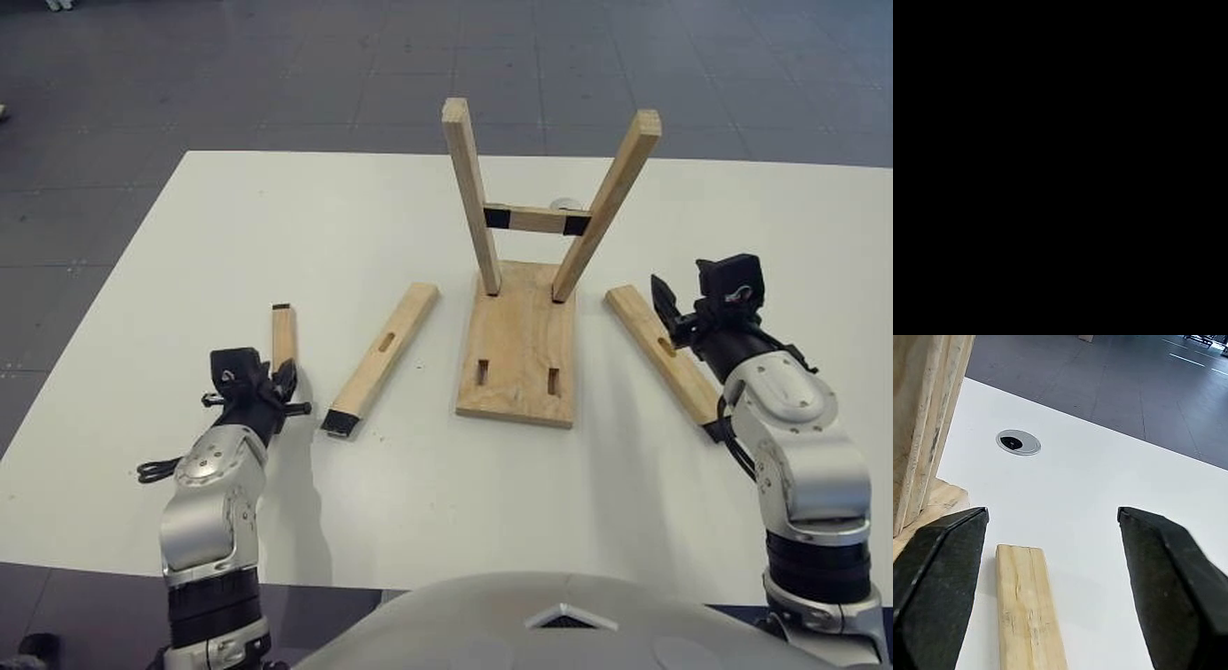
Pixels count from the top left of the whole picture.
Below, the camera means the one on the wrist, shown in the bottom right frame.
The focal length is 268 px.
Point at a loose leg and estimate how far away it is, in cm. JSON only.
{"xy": [1028, 616], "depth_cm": 16.7}
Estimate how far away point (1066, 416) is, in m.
0.443
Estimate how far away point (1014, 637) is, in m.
0.156
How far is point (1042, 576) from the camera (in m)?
0.190
